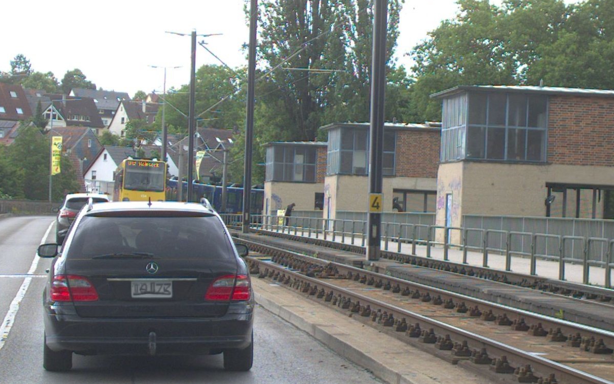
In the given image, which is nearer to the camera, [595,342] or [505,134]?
[595,342]

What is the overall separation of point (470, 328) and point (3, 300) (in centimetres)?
711

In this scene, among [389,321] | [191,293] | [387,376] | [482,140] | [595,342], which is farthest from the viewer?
[482,140]

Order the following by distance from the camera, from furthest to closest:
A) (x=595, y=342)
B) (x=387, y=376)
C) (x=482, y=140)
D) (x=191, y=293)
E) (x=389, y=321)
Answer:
(x=482, y=140) > (x=389, y=321) > (x=595, y=342) > (x=387, y=376) > (x=191, y=293)

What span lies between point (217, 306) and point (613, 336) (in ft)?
17.3

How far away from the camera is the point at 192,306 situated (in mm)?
13702

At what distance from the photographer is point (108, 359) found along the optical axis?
45.7ft

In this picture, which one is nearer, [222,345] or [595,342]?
[222,345]

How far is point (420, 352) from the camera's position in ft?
51.7

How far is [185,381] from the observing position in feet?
47.4

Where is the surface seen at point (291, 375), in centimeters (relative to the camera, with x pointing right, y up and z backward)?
(-14, -158, -1519)

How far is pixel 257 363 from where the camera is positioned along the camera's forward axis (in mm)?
14545

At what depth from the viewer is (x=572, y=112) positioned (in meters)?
59.2

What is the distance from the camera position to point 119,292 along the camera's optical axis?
13.7 m

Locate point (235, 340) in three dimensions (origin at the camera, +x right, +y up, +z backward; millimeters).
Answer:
(-558, -1144, -13667)

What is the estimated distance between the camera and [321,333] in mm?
18885

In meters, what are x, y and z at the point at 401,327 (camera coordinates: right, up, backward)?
(1.04, -1.48, -19.37)

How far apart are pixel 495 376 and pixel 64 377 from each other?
3.58 m

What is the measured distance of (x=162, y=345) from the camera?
535 inches

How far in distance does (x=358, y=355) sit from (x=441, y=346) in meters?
1.12

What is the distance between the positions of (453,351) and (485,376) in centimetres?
182

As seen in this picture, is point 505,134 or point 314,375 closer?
point 314,375

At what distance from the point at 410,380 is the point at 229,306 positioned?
1.52 metres
